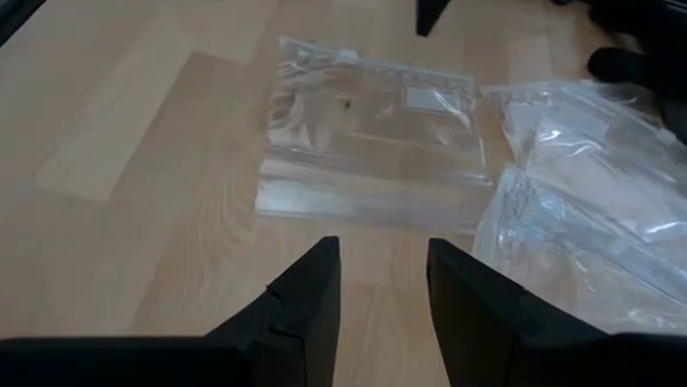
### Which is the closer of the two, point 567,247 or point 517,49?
Point 567,247

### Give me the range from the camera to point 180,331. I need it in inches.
About 8 in

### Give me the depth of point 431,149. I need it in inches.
About 12 in

